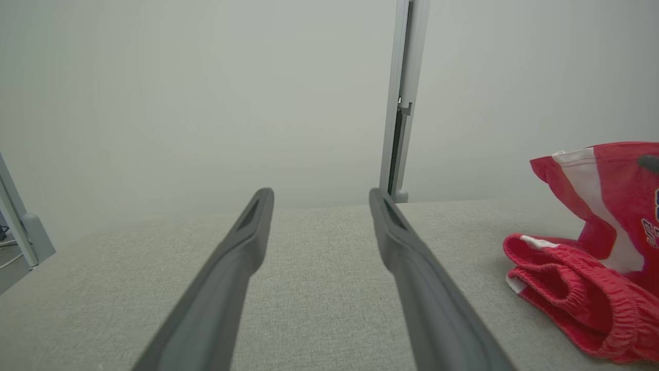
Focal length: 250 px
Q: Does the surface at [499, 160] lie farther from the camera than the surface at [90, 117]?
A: Yes
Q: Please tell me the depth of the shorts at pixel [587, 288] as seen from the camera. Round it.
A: 19 cm
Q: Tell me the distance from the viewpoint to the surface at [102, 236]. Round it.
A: 36 cm
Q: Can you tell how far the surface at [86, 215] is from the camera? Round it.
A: 73 cm
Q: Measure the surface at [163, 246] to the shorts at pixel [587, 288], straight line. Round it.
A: 46 cm
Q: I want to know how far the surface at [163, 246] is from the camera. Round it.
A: 34 cm
